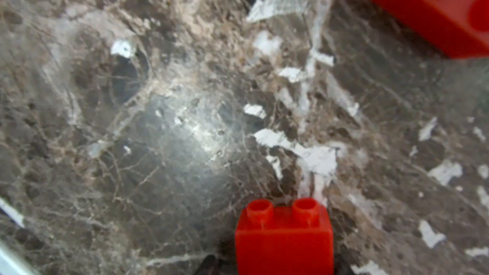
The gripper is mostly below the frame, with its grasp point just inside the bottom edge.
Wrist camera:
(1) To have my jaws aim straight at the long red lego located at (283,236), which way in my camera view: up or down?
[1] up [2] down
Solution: 1
